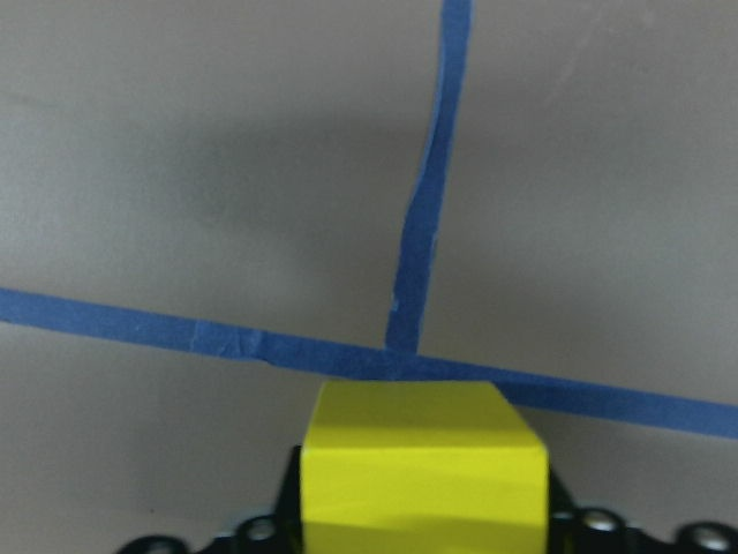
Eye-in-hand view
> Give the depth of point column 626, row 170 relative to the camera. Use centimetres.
15.6 cm
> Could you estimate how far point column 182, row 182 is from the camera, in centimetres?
15.6 cm
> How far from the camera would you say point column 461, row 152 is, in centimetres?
15.5 cm
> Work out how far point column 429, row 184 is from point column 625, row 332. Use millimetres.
74 mm
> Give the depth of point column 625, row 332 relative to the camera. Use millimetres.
160 mm
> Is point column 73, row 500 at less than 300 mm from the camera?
yes
